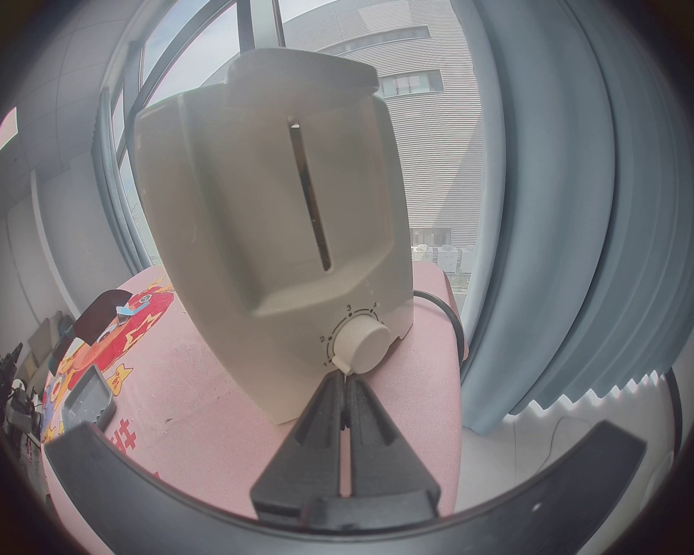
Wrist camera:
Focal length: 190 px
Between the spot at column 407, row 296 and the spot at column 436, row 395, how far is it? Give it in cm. Approx. 6.6 cm.
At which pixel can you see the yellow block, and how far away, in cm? There isn't a yellow block in this view.
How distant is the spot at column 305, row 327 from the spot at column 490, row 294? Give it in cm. Approx. 43.2 cm.
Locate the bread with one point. I don't see the bread anywhere in the frame.
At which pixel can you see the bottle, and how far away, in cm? The camera can't see the bottle from here.
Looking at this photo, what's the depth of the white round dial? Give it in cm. Approx. 8.0 cm.
